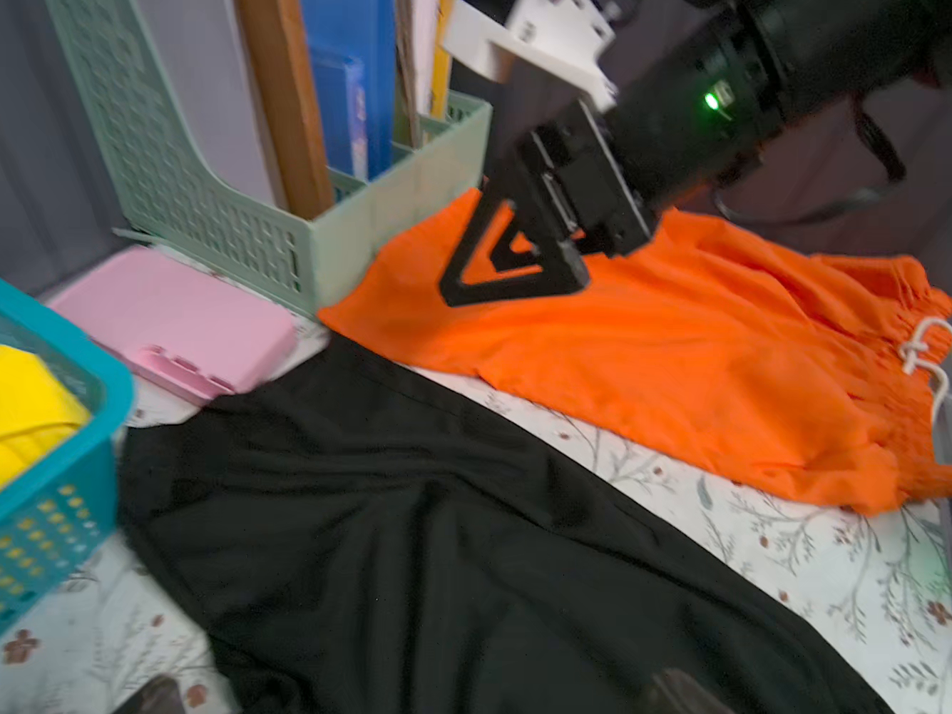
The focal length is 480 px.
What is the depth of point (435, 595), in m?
0.279
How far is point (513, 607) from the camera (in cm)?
27.9
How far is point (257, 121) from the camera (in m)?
0.338
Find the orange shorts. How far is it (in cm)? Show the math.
Pixel: (689, 355)
Endpoints: (363, 279), (932, 395)
Size in pixels = sqrt((932 - 363)^2 + (395 - 279)^2) = 581 px
Real size ≈ 49.9 cm
Depth = focal length * real size / size in pixels = 480 * 49.9 / 581 = 41.2 cm
